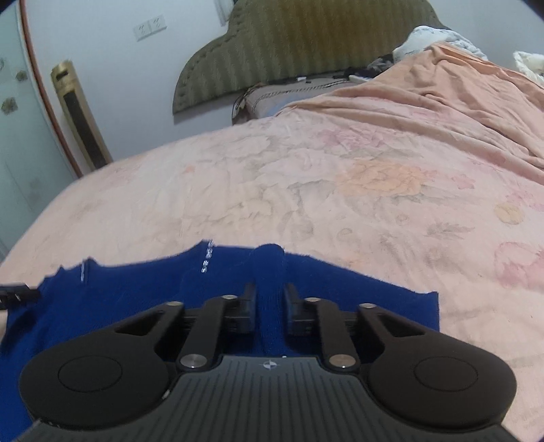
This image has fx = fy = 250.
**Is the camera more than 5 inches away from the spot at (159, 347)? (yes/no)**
no

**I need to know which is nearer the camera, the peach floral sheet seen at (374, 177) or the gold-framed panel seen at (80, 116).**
The peach floral sheet is closer.

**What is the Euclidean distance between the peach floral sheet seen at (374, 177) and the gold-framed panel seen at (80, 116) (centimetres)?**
Close to 128.6 centimetres.

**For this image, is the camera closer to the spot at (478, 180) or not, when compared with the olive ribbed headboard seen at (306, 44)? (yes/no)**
yes

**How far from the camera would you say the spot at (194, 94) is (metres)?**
Approximately 1.146 metres.

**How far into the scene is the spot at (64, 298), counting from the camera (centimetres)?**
About 22.2 centimetres.

